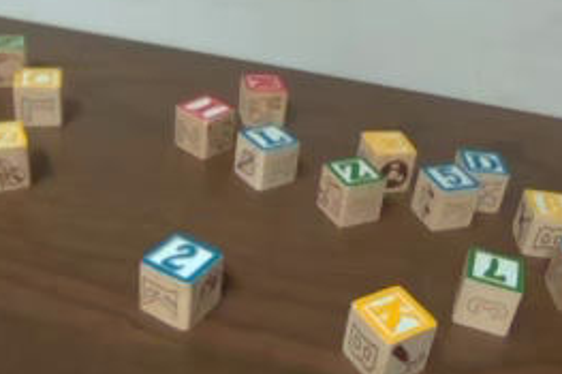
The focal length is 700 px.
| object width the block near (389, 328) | 45 mm |
